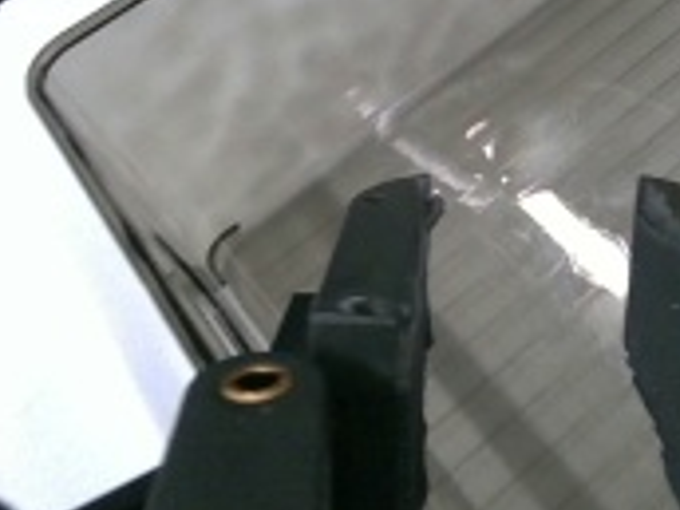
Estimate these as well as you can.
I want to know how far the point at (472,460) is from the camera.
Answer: 18.6 cm.
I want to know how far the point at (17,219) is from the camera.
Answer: 26.9 cm.
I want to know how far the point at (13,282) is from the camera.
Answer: 25.7 cm.
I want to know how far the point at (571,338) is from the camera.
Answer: 19.1 cm.
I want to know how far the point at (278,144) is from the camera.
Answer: 22.4 cm.
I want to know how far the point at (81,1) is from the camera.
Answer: 31.5 cm.
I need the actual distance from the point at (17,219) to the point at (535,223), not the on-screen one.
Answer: My estimate is 15.6 cm.
